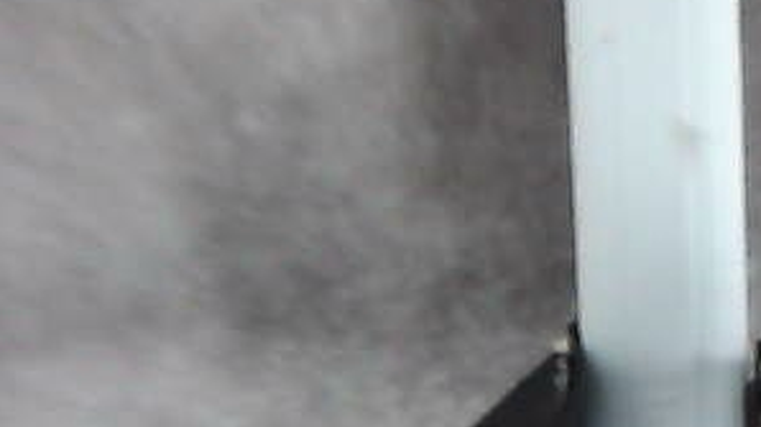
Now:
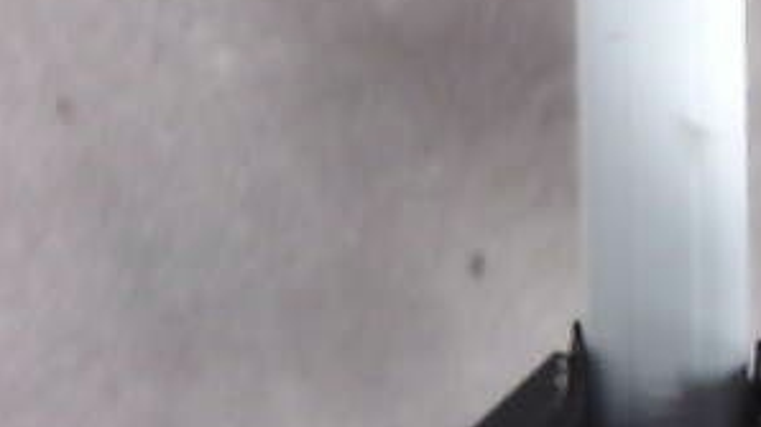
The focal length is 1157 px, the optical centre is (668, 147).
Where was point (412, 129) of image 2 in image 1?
[127, 261]
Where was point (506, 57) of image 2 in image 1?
[379, 128]
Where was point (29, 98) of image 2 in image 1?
out of view
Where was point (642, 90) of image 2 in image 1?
moved
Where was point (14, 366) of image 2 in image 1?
out of view
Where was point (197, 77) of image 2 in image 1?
out of view
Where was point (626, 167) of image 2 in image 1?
moved
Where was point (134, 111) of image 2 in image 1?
out of view
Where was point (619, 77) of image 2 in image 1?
moved
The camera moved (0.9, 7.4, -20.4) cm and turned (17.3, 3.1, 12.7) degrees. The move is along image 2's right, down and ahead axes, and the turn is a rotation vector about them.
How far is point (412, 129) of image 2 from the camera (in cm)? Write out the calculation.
Match in image 1: (127, 261)
Lens distortion: small
Without the rotation = (127, 261) rotated by (-17.3, -3.1, -12.7) degrees = (75, 787)
Disparity in y = 787 - 129 = 658 px
Pixels from centre = 787 - 147 = 640 px
Depth = (focal length * move down - pixels from centre * move ahead) / disparity = (1157 * 7.4 - 640 * (-20.4)) / 658 = (8561.8 - (-13056)) / 658 = 21617.8 / 658 = 32.9 cm
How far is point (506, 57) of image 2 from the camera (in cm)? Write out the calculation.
Match in image 1: (379, 128)
Lens distortion: small
Without the rotation = (379, 128) rotated by (-17.3, -3.1, -12.7) degrees = (338, 564)
Disparity in y = 564 - 57 = 507 px
Pixels from centre = 564 - 147 = 417 px
Depth = (focal length * move down - pixels from centre * move ahead) / disparity = (1157 * 7.4 - 417 * (-20.4)) / 507 = (8561.8 - (-8506.8)) / 507 = 17068.6 / 507 = 33.7 cm
